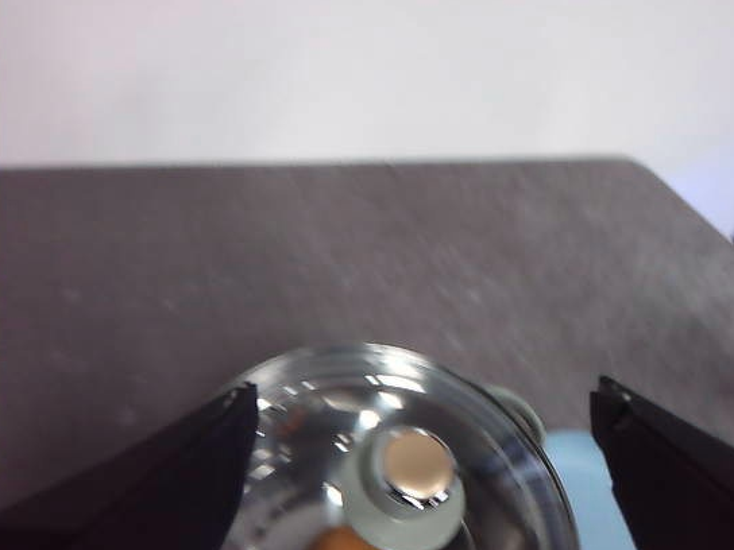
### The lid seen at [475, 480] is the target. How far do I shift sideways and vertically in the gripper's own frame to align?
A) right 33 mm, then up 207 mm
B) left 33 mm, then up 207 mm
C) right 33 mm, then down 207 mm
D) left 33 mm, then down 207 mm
C)

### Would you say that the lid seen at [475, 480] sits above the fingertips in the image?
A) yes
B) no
B)

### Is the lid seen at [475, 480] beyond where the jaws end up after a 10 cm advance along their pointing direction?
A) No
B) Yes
B)

